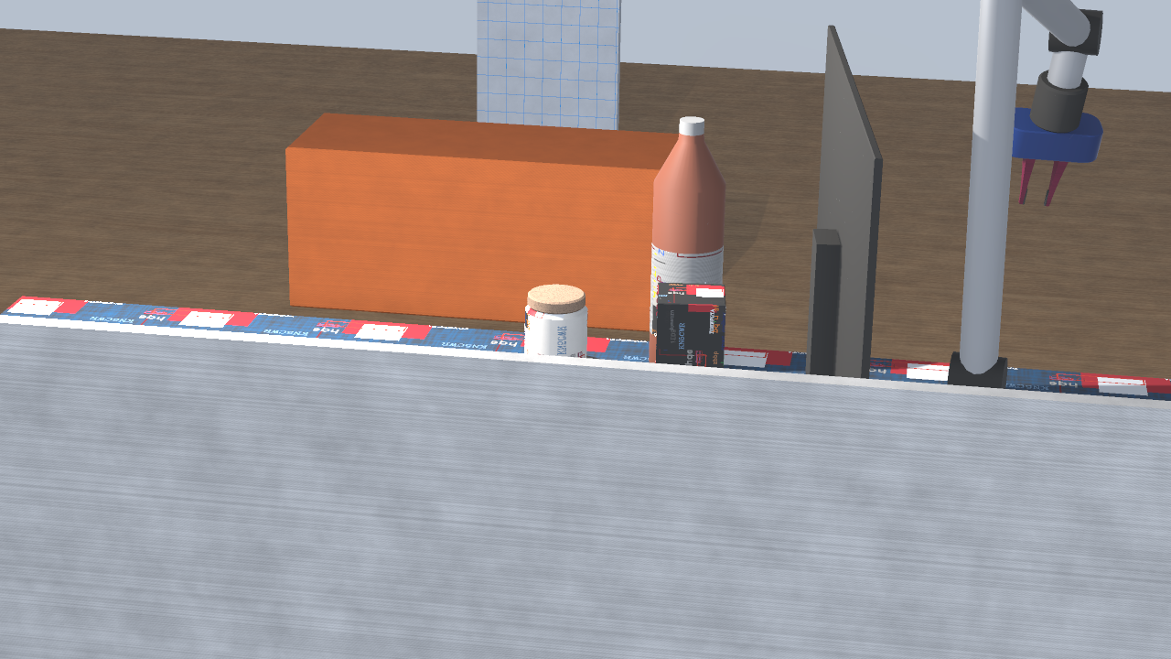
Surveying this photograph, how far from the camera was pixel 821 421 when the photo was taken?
2041 mm

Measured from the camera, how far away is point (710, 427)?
206.0cm

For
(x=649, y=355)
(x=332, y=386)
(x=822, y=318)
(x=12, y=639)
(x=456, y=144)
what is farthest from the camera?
(x=456, y=144)

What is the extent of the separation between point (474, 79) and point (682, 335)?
14.745 feet

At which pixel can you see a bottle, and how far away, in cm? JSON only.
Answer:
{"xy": [686, 218], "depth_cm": 277.7}

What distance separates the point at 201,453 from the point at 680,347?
590 millimetres

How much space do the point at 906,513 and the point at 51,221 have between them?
12.495 feet

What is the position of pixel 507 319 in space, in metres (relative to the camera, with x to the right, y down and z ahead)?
(-0.166, -0.020, 4.894)

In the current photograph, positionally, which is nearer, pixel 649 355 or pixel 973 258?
pixel 973 258

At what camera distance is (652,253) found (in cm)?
282.8

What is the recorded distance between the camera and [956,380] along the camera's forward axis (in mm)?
2563

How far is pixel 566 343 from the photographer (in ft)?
8.82

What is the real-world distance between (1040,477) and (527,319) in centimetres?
83.3

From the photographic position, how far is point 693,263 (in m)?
2.80

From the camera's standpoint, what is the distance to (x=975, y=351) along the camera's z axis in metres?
2.54

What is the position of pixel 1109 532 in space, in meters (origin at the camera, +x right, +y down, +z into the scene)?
(0.462, 0.179, 2.032)

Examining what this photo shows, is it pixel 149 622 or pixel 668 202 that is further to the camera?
pixel 668 202

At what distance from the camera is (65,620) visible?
2.24 metres
